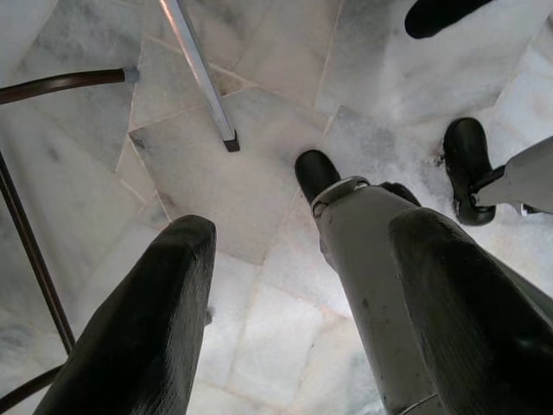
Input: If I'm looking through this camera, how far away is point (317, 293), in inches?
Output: The camera sees point (317, 293) at a depth of 26.1 inches.
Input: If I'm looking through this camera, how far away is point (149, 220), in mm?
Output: The distance between the lens and point (149, 220) is 643 millimeters.
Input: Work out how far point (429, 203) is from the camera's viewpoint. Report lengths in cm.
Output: Point (429, 203) is at a depth of 63.0 centimeters.
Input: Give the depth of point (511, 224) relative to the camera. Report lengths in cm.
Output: Point (511, 224) sits 63.5 centimeters from the camera.
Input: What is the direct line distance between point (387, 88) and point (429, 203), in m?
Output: The 3D distance between point (387, 88) and point (429, 203) comes to 0.218 meters.
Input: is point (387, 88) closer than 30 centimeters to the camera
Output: no
